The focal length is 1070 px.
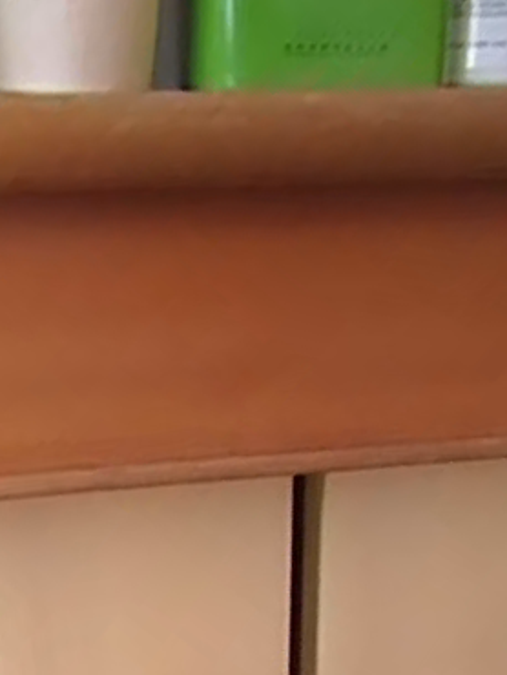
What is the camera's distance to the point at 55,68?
1.067 ft

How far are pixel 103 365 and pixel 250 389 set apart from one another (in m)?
0.042

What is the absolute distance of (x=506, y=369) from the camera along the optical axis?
1.040 ft

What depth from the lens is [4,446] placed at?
283 mm

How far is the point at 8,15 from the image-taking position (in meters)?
0.323

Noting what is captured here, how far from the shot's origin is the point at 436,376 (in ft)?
1.027

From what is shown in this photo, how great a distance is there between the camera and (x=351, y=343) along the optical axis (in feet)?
0.993

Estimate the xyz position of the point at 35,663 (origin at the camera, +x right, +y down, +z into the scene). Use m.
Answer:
(-0.075, 0.112, 0.357)

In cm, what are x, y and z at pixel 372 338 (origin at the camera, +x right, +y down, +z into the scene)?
(3.3, 0.1, 30.4)

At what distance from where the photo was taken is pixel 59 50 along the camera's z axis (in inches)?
12.71

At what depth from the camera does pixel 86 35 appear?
1.061 ft

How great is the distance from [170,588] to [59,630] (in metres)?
0.041

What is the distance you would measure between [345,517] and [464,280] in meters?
0.112

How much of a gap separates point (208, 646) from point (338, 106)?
0.202 meters

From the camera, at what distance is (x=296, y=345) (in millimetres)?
297

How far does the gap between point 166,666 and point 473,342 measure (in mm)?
159

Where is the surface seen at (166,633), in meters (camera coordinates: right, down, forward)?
(-0.030, 0.104, 0.368)
